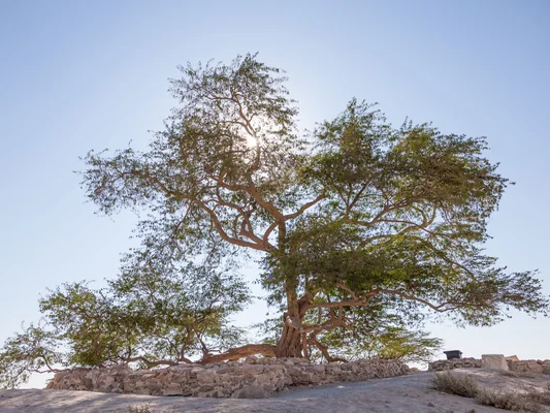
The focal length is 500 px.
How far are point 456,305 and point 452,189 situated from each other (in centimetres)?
397

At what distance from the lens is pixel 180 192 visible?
60.4 ft

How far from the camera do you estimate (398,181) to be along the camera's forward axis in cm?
1851

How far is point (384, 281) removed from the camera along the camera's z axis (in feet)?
54.7

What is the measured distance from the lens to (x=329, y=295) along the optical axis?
18.8 meters

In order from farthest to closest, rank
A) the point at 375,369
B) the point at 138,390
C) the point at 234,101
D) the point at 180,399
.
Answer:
the point at 234,101
the point at 375,369
the point at 138,390
the point at 180,399

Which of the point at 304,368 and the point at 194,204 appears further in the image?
the point at 194,204

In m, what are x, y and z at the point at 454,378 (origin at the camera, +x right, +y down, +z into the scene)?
(3.80, 3.64, 10.72)

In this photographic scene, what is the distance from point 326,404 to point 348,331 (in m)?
12.1

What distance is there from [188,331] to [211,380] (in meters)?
7.73

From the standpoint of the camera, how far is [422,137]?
694 inches

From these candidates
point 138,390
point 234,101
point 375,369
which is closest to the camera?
point 138,390

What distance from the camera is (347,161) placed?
1789 cm

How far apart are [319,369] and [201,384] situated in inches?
137

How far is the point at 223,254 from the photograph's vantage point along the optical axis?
2074cm

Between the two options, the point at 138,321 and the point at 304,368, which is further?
the point at 138,321

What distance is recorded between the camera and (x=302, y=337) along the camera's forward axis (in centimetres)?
1843

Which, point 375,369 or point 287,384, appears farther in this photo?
point 375,369

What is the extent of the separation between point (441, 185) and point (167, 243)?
1031 centimetres

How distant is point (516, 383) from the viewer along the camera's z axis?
39.7 feet

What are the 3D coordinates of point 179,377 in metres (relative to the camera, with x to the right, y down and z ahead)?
(-2.24, 3.99, 11.67)

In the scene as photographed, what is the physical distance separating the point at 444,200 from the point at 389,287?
367 cm

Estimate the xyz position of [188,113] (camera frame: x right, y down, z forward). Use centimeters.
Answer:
(-330, -356, 1906)
